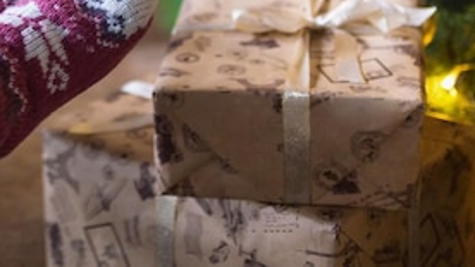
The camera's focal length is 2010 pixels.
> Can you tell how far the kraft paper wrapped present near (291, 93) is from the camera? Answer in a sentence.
The depth of the kraft paper wrapped present near (291, 93) is 1.80 m.
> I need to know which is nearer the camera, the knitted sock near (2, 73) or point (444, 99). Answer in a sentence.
For the knitted sock near (2, 73) versus point (444, 99), closer to the camera is the knitted sock near (2, 73).
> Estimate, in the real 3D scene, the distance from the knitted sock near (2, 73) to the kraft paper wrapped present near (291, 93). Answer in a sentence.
Going straight from the knitted sock near (2, 73) to the kraft paper wrapped present near (291, 93) covers 0.28 m.
